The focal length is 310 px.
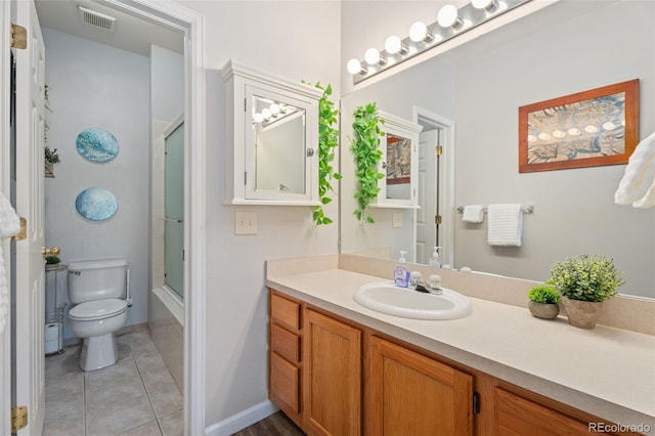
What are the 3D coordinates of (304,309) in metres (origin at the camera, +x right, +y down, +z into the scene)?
(-0.11, 0.44, 1.47)

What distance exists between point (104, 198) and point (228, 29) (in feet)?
7.09

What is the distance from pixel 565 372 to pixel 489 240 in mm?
696

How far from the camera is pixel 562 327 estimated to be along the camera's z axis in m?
1.01

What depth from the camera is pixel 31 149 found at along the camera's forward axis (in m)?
1.28

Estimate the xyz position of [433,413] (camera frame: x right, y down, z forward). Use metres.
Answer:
(0.32, 0.60, 0.95)

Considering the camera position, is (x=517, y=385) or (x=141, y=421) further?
(x=141, y=421)

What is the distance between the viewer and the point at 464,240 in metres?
1.44

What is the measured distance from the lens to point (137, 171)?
3057mm

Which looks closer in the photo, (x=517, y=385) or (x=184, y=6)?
(x=517, y=385)

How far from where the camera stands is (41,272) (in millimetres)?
1603

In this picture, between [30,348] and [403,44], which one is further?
[403,44]

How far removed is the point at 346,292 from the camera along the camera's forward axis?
4.80 ft

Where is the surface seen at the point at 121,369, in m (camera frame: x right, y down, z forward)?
(-1.53, 1.13, 2.29)

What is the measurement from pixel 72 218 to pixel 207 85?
2162 mm

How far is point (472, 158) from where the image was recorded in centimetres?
142

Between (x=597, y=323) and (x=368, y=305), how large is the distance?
0.77m

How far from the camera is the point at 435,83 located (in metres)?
1.56

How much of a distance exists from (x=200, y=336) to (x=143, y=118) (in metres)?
2.53

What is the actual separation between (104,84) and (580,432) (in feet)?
12.6

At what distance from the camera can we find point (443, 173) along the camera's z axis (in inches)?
60.7

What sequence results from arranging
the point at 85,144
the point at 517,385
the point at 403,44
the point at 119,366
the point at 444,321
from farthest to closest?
the point at 85,144, the point at 119,366, the point at 403,44, the point at 444,321, the point at 517,385

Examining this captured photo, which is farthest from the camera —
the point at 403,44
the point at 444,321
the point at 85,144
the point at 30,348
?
the point at 85,144
